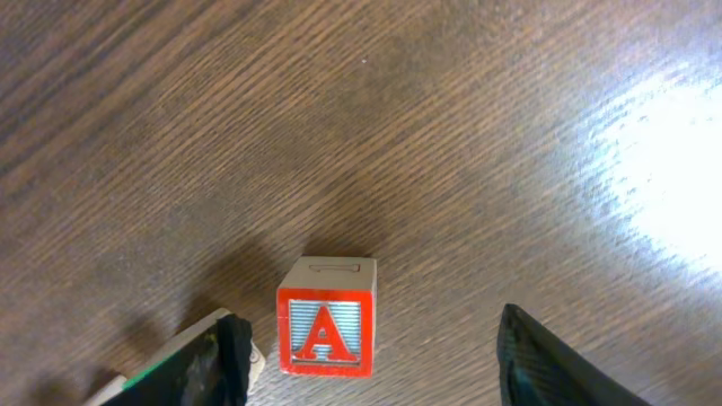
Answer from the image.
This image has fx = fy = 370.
The Euclidean distance from the gripper fingertips to the block near <327, 289> is 0.021m.
